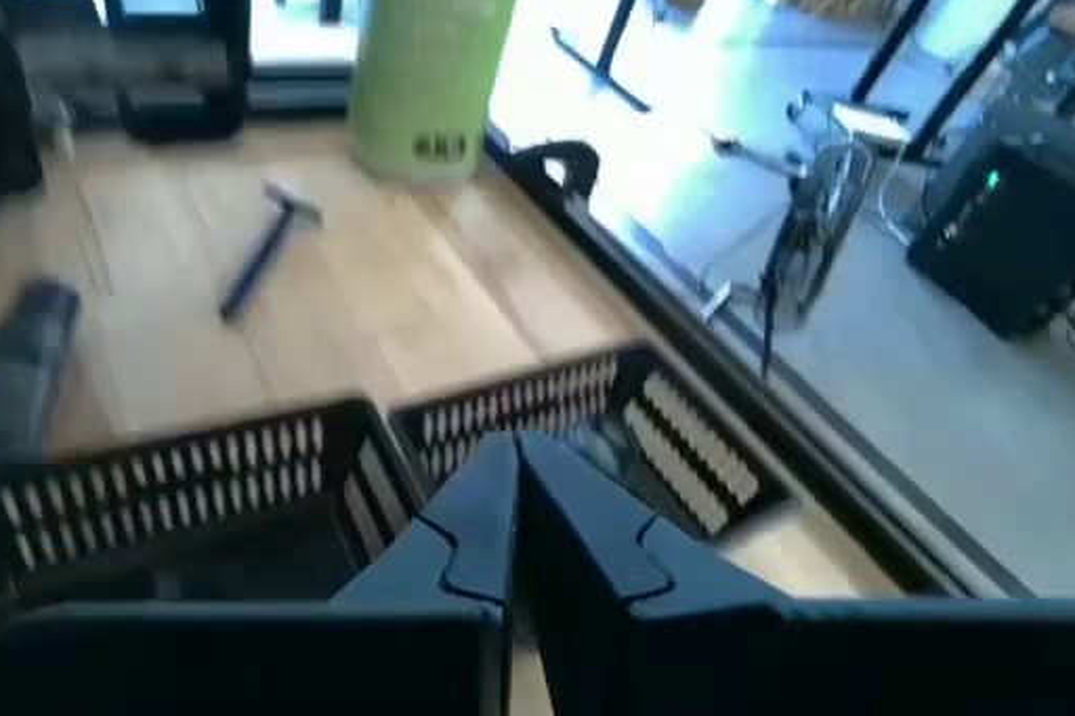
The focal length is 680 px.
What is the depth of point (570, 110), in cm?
284.7
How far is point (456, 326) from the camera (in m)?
0.408
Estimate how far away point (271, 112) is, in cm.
52.6
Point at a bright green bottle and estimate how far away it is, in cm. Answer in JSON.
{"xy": [441, 1], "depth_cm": 41.7}
